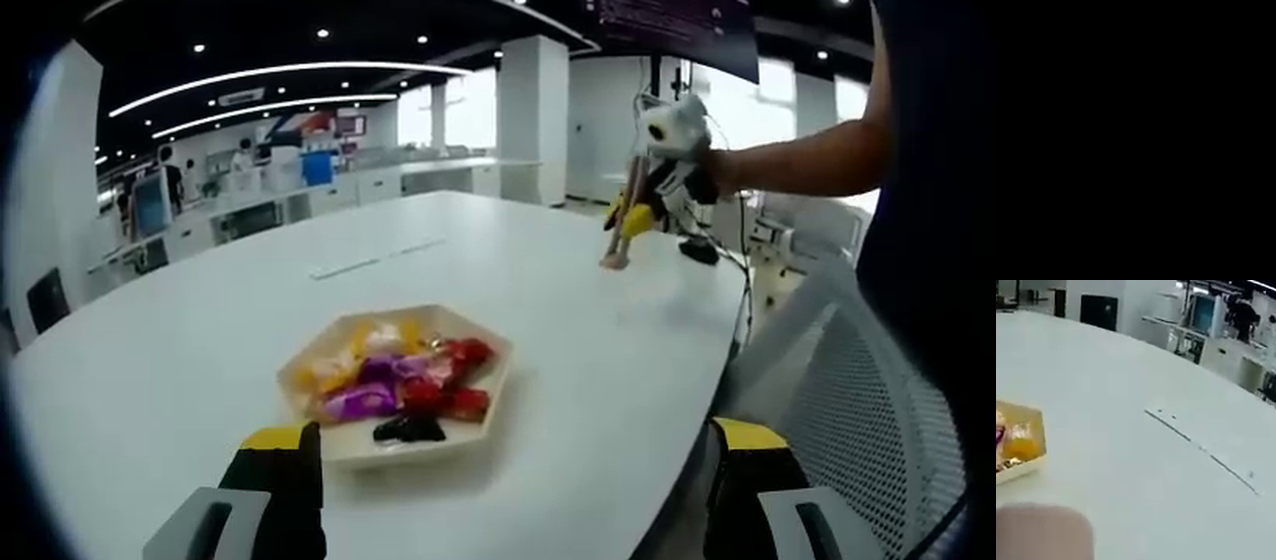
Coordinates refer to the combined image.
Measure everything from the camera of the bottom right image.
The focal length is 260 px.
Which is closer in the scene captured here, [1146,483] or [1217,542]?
[1217,542]

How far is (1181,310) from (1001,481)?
9.361 ft

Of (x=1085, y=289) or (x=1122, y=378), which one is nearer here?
(x=1122, y=378)

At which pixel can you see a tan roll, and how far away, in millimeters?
(1033, 553), 50 millimeters

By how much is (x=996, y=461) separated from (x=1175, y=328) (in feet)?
8.360

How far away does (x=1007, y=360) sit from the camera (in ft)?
2.269

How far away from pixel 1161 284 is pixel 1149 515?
3.460m

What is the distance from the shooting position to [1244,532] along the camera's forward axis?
0.331 metres

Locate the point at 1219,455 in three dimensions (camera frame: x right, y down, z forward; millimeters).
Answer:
(163, 59, 489)

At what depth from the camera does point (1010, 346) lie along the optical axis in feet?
2.722

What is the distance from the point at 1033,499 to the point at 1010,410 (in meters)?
0.183

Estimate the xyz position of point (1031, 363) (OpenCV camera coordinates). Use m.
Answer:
(-0.283, -0.168, 0.698)

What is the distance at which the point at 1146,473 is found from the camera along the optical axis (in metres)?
0.384

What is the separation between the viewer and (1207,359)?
2.387 m

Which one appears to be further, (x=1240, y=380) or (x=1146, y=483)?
(x=1240, y=380)

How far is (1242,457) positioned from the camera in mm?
517

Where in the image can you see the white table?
[1235,540]

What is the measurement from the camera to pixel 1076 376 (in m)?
0.659

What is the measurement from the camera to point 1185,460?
0.441 m
